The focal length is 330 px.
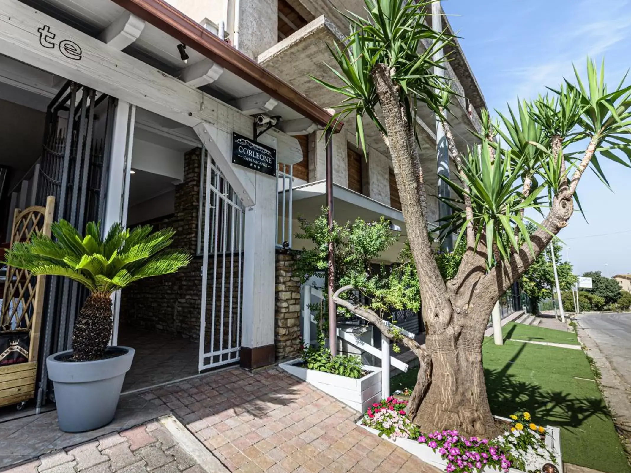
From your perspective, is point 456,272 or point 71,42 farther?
point 456,272

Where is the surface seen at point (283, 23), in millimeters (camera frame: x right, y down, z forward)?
(-827, -5402, 8365)

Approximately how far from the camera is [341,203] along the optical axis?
799cm

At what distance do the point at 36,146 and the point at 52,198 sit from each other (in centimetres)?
418

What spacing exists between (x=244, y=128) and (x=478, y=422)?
4.39m

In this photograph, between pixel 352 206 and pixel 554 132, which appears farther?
pixel 352 206

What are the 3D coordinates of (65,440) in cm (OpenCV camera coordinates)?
(-187, 152, 244)

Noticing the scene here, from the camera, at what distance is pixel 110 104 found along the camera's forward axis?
3.50 meters

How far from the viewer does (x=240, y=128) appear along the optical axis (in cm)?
460

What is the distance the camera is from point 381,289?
14.7ft

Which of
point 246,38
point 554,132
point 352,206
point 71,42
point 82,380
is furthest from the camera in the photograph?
point 352,206

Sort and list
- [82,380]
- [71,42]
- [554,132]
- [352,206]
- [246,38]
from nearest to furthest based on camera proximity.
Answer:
[82,380] < [71,42] < [554,132] < [246,38] < [352,206]

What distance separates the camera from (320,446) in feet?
10.0

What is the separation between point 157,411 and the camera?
3055 millimetres

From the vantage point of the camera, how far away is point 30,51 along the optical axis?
107 inches

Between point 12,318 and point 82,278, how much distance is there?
1630 millimetres

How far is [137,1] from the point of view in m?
2.77

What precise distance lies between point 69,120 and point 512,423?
5.43 m

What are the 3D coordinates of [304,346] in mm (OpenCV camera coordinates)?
(-165, 1593, 4873)

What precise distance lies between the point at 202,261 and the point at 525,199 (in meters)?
4.87

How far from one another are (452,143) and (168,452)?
408cm

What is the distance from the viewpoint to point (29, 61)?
9.17ft
